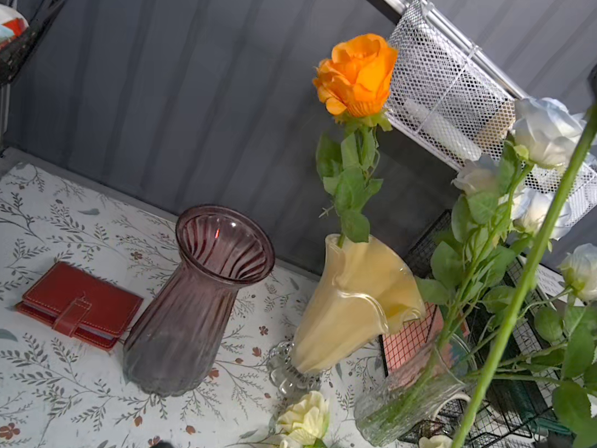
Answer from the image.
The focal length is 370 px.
Compared to 4 cm, is the orange rose at (352, 81) wider?
(A) Yes
(B) No
A

Looking at this photo, is the red wallet or the orange rose at (352, 81) farther from where the picture was taken?
(A) the orange rose
(B) the red wallet
B

